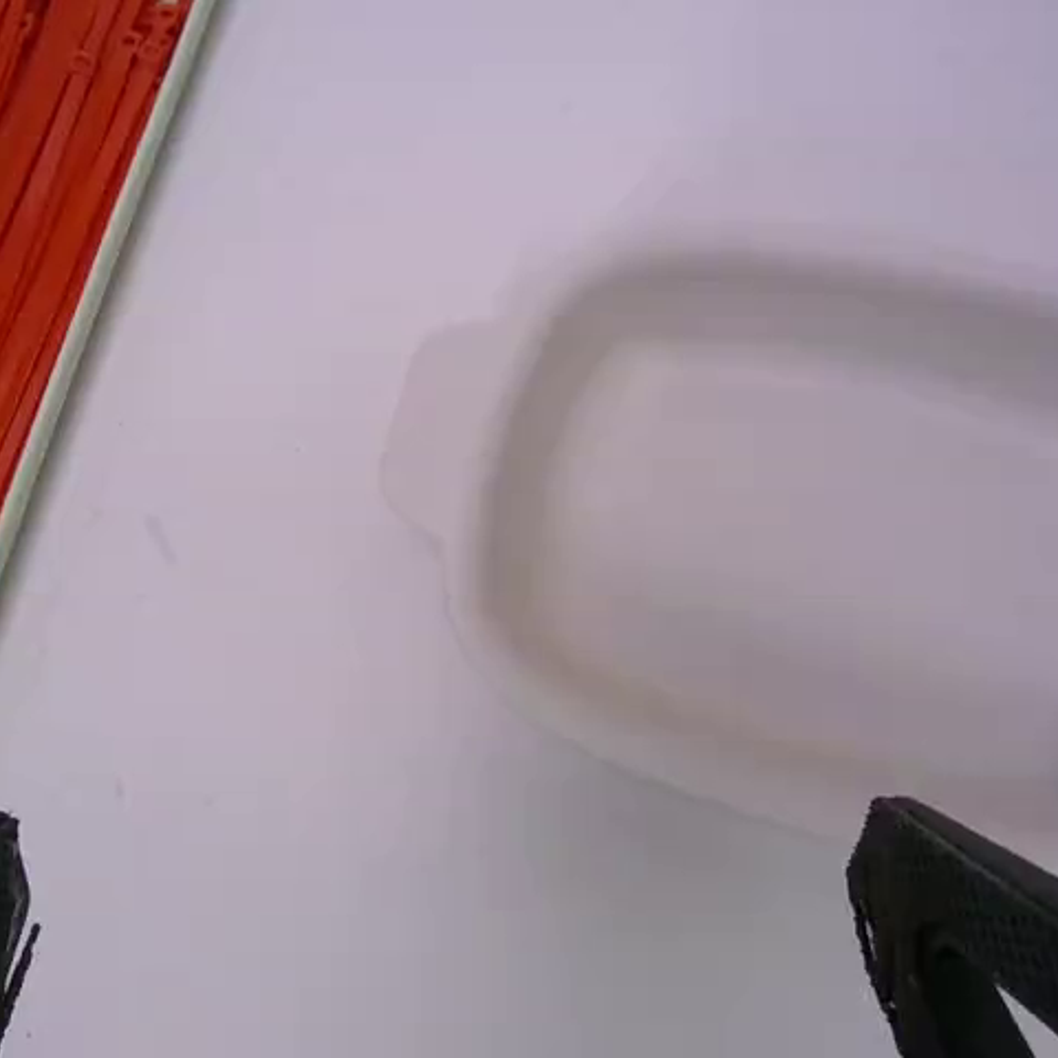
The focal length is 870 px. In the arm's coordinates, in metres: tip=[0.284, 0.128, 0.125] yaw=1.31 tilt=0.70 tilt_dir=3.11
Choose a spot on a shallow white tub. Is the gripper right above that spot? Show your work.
Shallow white tub: pixel (814, 530)
Spot straight below the gripper: (550, 781)
Error right in the picture ≈ 0.078 m
Error up in the picture ≈ 0.069 m
Picture right, in the arm's axes = (cos(yaw), sin(yaw)) = (cos(1.31), sin(1.31)) = (0.258, 0.966)
Picture up, in the arm's axes = (-sin(yaw), cos(yaw)) = (-0.966, 0.258)
Move = error right × picture right + error up × picture up = 0.078 × (0.258, 0.966) + 0.069 × (-0.966, 0.258) = (-0.047, 0.093) m
Target = tip + move = (0.284, 0.128) + (-0.047, 0.093) = (0.237, 0.221) m
Distance to move = √((-0.047)² + 0.093²) = 0.104 m
Lined up (within 0.02 m)? 0.104 ≥ 0.02, so no
